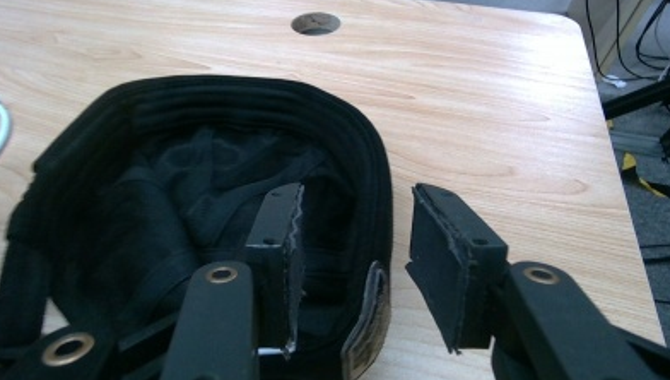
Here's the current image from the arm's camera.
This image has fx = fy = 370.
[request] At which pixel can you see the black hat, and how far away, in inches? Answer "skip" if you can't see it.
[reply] <178, 182>, 9.1 inches
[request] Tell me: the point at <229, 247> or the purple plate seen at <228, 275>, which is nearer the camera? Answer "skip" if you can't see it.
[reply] skip
